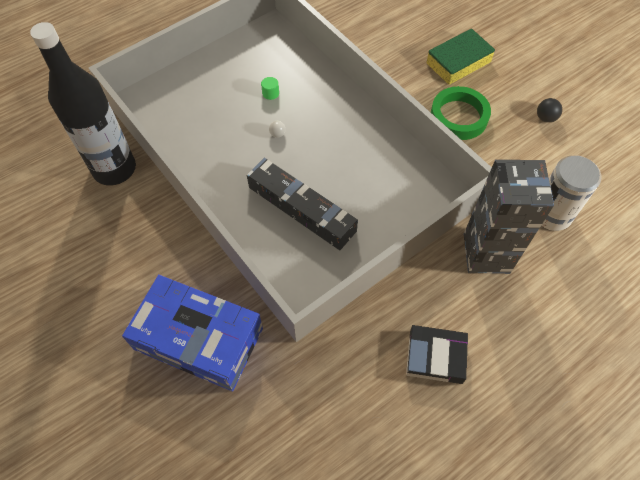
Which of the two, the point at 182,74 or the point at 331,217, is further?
the point at 182,74

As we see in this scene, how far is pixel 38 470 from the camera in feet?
2.633

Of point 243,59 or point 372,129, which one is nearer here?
point 372,129

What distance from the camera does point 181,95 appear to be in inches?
43.73

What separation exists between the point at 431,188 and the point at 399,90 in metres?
0.175

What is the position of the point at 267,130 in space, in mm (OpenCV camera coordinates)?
(-94, -195, 1071)

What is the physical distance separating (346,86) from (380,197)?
25.0 centimetres

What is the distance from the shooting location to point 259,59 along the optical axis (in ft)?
3.784

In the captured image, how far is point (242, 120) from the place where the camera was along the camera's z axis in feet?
3.550

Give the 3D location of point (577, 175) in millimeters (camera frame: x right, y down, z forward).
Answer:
(376, -94, 879)

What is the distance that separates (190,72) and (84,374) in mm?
586

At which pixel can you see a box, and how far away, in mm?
(507, 215), 783 mm

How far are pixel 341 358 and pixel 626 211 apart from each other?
1.756 feet

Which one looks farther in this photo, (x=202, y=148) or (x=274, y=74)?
(x=274, y=74)

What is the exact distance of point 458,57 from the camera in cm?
111.3

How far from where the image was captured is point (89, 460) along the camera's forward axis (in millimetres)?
808

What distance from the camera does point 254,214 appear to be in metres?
0.988

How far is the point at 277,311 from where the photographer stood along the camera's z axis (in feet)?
2.854
